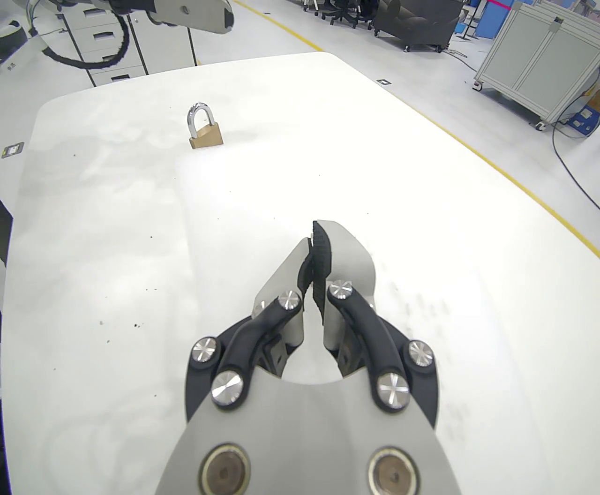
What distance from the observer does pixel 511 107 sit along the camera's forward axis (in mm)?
2261

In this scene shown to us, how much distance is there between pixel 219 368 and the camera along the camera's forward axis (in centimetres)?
6.5

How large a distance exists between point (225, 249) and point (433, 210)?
0.794 feet

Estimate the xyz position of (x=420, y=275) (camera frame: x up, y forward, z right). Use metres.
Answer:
(-0.038, 0.214, 0.115)

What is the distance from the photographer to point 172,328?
175 mm

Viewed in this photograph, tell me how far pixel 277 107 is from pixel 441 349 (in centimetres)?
39.9

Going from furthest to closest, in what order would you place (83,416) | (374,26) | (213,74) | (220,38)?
(374,26), (220,38), (213,74), (83,416)

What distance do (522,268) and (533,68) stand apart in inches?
123.53

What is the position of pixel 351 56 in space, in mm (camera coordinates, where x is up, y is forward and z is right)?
(2165, 2604, 608)

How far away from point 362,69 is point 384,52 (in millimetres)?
878

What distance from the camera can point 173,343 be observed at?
168mm

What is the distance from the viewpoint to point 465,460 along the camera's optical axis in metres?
0.14

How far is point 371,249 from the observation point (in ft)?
0.74

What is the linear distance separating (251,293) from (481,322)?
206 mm

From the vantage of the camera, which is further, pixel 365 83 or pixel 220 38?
pixel 220 38

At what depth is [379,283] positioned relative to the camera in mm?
206

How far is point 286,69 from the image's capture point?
0.47m

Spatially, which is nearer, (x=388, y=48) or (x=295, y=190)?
(x=295, y=190)

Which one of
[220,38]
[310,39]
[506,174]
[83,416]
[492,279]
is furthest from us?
[310,39]

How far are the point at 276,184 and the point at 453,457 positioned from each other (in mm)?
284

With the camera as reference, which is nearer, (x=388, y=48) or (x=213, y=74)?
(x=213, y=74)

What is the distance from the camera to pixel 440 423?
0.15m

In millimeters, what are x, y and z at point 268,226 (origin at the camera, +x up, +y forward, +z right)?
(11, 236, -34)
